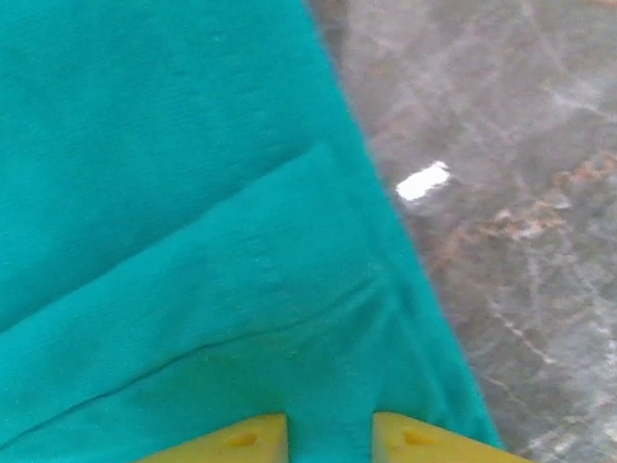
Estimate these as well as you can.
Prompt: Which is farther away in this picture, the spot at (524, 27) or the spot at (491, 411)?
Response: the spot at (491, 411)

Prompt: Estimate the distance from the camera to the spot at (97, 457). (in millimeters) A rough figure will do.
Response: approximately 87 mm

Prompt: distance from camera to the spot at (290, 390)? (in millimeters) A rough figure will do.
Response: approximately 87 mm

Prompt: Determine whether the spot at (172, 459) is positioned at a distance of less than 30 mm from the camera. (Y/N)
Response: N

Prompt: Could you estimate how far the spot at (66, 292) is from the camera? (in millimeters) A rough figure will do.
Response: approximately 77 mm

